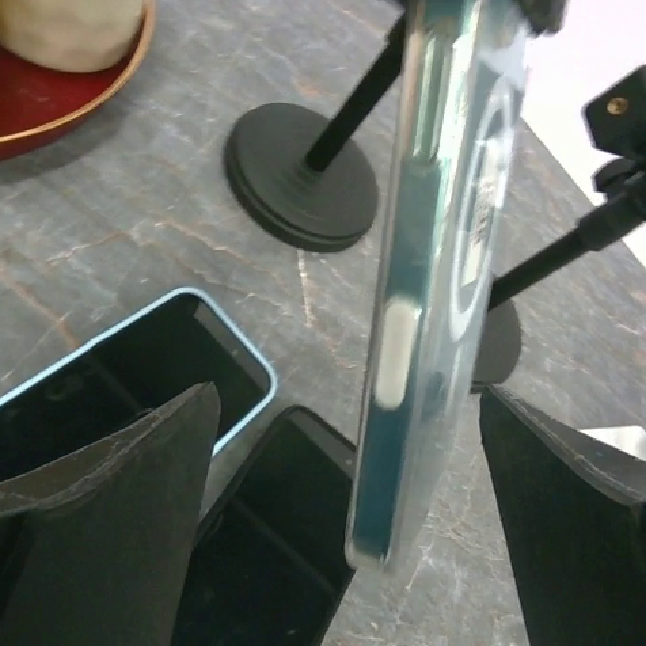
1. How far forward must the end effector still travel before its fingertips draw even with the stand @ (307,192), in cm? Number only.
20
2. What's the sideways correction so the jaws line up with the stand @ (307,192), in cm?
left 3
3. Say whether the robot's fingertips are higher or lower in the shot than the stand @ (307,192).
lower
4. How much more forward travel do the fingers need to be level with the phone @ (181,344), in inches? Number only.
3
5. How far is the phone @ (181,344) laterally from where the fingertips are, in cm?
left 8
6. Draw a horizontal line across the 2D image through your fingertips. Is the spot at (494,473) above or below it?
below
